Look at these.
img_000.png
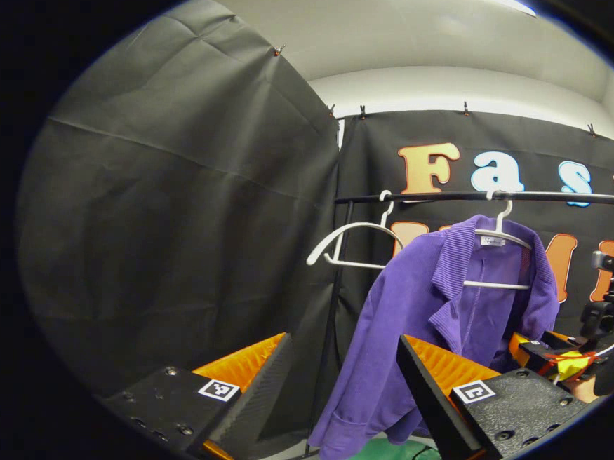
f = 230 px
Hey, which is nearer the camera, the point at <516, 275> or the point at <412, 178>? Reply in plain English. The point at <516, 275> and the point at <412, 178> differ in depth, and the closer of them is the point at <516, 275>.
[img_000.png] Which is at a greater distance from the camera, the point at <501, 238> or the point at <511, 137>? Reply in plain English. Given the point at <501, 238> and the point at <511, 137>, the farther one from the lens is the point at <511, 137>.
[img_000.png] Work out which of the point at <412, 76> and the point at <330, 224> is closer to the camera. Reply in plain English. Comparing the point at <412, 76> with the point at <330, 224>, the nearer to the camera is the point at <330, 224>.
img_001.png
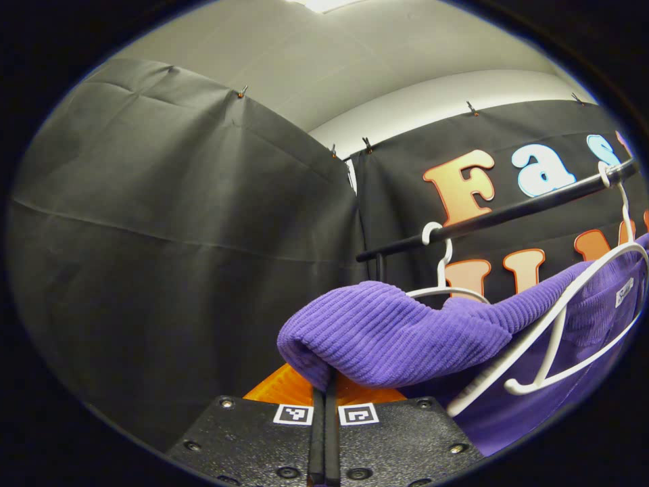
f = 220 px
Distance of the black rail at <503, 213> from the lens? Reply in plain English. The distance between the camera and the black rail at <503, 213> comes out to 16.7 centimetres.
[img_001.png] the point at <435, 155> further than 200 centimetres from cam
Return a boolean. False
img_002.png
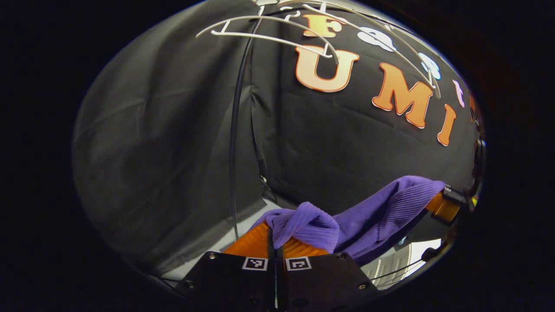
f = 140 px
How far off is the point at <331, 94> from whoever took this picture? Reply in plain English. The point at <331, 94> sits 66.6 centimetres from the camera.
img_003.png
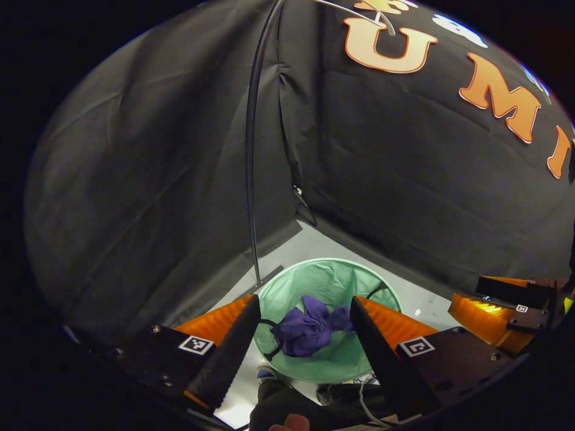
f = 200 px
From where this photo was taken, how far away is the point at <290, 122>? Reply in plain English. As far as I can tell, the point at <290, 122> is 59.6 centimetres from the camera.
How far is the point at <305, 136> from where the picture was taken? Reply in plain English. The depth of the point at <305, 136> is 64.8 centimetres.
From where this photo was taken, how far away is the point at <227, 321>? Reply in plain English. The distance between the camera and the point at <227, 321> comes out to 11.0 centimetres.
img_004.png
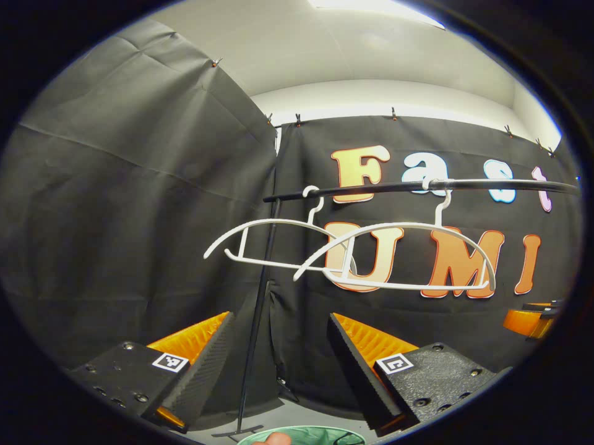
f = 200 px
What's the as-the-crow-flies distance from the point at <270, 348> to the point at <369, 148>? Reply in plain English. Going straight from the point at <270, 348> to the point at <369, 148> covers 116.3 centimetres.
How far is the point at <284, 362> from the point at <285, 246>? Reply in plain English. The point at <284, 362> and the point at <285, 246> sit about 67.2 centimetres from each other.
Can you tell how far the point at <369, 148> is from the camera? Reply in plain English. Looking through the camera, the point at <369, 148> is about 84.4 centimetres away.
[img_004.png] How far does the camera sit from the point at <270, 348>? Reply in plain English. The camera is separated from the point at <270, 348> by 73.5 centimetres.
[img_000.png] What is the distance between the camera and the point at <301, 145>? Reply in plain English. The z-distance from the camera to the point at <301, 145> is 83.9 centimetres.
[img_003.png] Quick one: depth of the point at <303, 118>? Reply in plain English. The point at <303, 118> lies at roughly 59.1 centimetres from the camera.
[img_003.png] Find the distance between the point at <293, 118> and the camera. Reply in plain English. The z-distance from the camera to the point at <293, 118> is 59.3 centimetres.
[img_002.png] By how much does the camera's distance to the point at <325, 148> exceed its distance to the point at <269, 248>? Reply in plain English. The depth offset of the point at <325, 148> relative to the point at <269, 248> is 71.6 centimetres.
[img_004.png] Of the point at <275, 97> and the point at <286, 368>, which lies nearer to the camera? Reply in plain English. The nearer to the camera, of the point at <275, 97> and the point at <286, 368>, is the point at <286, 368>.
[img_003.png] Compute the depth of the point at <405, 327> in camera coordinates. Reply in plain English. The estimated depth of the point at <405, 327> from the camera is 8.5 centimetres.
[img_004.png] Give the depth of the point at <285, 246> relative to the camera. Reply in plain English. The estimated depth of the point at <285, 246> from the camera is 91.1 centimetres.
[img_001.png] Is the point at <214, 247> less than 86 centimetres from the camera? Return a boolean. True
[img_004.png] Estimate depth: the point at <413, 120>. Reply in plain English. Seen from the camera, the point at <413, 120> lies at a depth of 76.7 centimetres.
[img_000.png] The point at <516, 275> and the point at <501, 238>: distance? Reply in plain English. Measured point to point, the point at <516, 275> and the point at <501, 238> are 8.8 centimetres apart.
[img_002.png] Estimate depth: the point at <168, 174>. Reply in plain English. The depth of the point at <168, 174> is 44.8 centimetres.
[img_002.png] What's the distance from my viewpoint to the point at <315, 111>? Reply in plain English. The point at <315, 111> sits 73.6 centimetres from the camera.
